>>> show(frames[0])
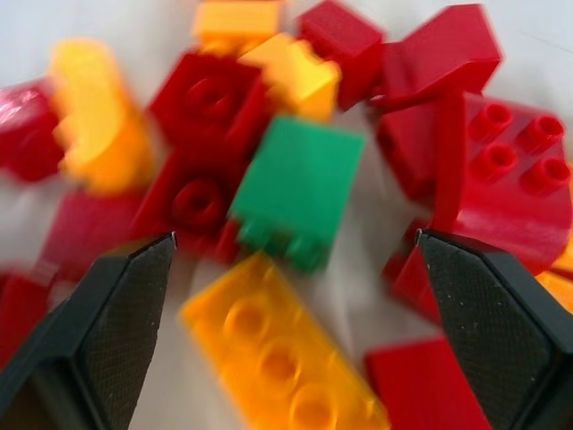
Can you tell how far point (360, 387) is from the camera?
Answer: approx. 9.2 cm
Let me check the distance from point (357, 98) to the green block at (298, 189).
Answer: approx. 6.6 cm
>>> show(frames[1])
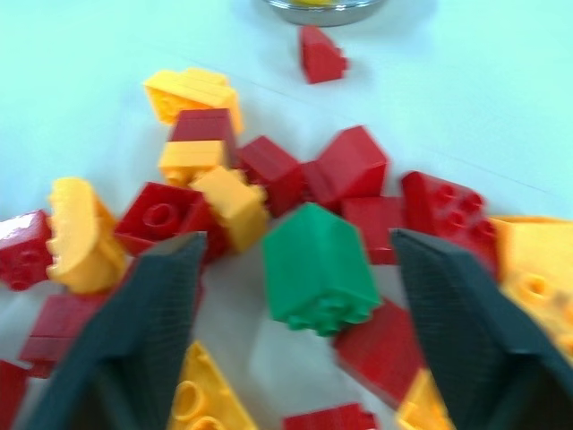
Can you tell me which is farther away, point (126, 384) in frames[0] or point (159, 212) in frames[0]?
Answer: point (159, 212) in frames[0]
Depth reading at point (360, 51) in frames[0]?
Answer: approx. 13.1 cm
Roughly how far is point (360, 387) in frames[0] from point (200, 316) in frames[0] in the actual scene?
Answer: approx. 4.8 cm
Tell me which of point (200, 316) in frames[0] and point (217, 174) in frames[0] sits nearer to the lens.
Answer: point (200, 316) in frames[0]
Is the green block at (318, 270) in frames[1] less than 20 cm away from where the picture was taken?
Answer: yep
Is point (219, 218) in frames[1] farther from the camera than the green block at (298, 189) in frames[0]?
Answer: yep
